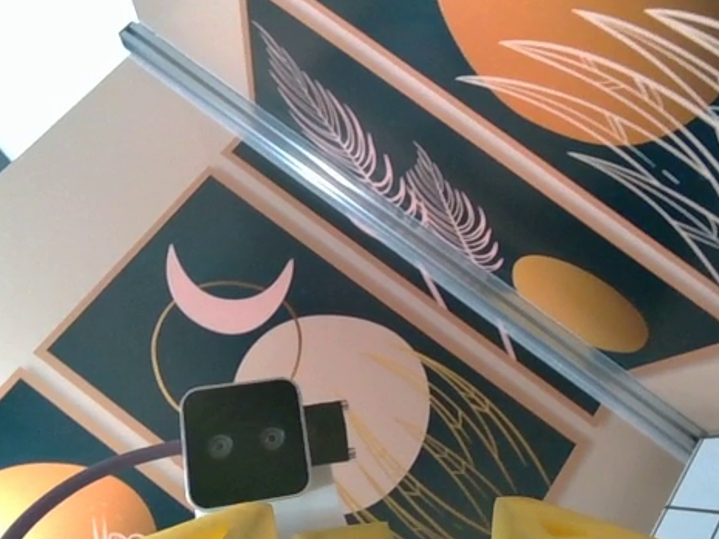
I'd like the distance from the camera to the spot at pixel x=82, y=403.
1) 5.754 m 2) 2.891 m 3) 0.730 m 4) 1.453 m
3
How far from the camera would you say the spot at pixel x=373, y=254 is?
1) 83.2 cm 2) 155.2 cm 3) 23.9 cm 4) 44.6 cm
1
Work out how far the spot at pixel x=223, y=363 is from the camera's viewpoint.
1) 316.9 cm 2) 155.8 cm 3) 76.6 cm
3
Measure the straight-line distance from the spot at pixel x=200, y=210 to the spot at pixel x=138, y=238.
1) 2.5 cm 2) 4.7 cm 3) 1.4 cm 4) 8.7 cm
4
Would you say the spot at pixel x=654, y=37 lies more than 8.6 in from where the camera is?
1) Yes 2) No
1
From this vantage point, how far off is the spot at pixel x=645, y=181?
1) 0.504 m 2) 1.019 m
1
